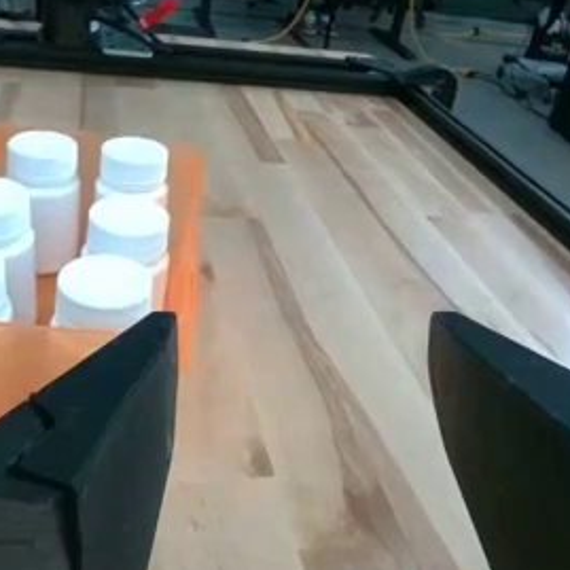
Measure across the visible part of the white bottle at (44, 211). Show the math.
True size ≈ 7.3 cm
Opposite edges: (40, 131), (48, 273)
Apparent size = √((48 − 40)² + (273 − 131)²) = 142 px
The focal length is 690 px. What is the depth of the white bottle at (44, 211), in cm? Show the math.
Distance = focal length × true size / apparent size = 690 × 7.3 / 142 = 35.5 cm
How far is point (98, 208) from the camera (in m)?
0.299
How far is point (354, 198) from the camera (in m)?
0.532
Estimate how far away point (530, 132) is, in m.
3.158
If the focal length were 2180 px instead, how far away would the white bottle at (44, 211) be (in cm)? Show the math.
Distance = focal length × true size / apparent size = 2180 × 7.3 / 142 = 112.1 cm
